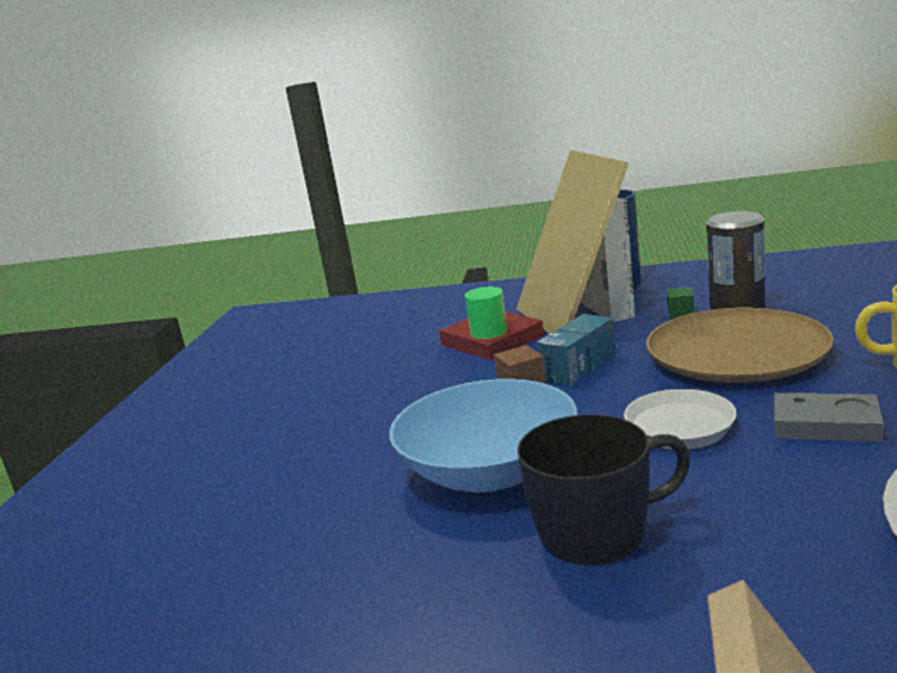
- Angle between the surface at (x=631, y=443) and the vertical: 3°
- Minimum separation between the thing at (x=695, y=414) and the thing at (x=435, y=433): 6.0 centimeters
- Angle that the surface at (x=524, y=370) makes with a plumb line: 1°
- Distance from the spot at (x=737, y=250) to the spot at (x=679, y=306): 10.4 centimeters
